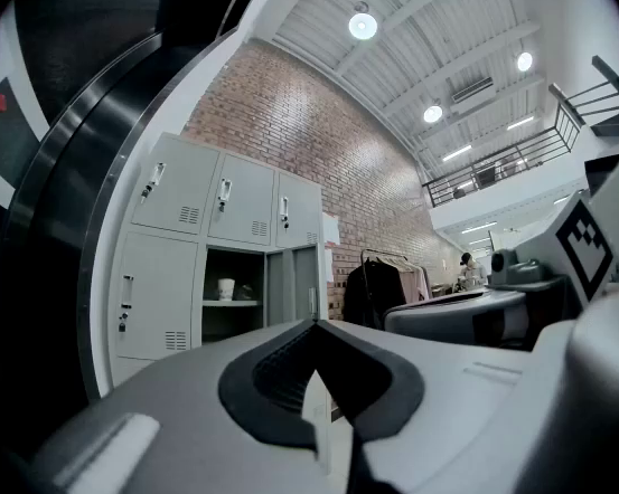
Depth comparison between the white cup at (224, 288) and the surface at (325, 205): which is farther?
That would be the surface at (325, 205).

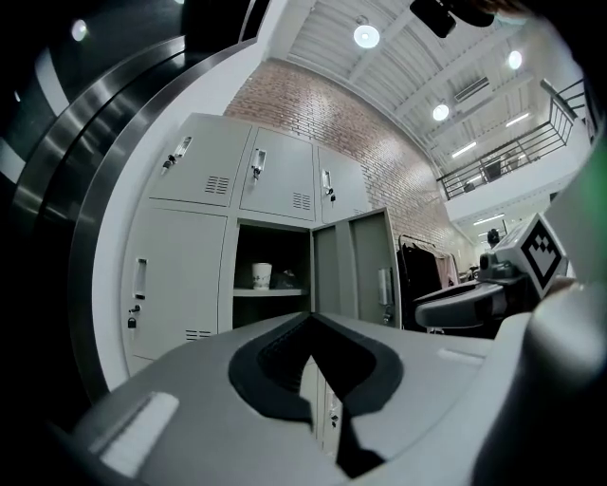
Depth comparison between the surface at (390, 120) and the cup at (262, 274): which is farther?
That would be the surface at (390, 120).

